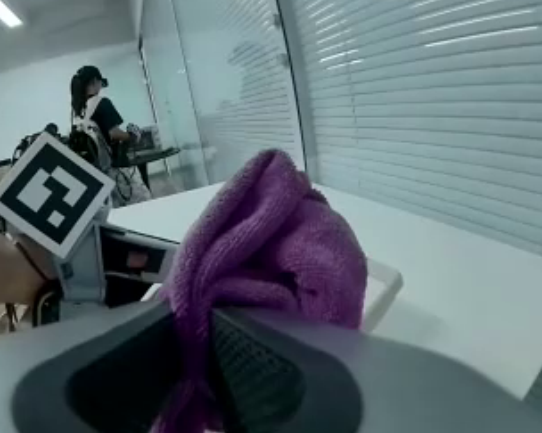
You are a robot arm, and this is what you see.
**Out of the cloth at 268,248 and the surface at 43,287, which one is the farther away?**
surface at 43,287

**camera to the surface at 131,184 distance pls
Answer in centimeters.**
178.9

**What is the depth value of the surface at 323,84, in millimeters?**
594

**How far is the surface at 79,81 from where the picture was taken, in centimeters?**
128.0

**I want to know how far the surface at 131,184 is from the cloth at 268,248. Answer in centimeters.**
197.4

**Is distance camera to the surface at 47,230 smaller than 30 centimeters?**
yes

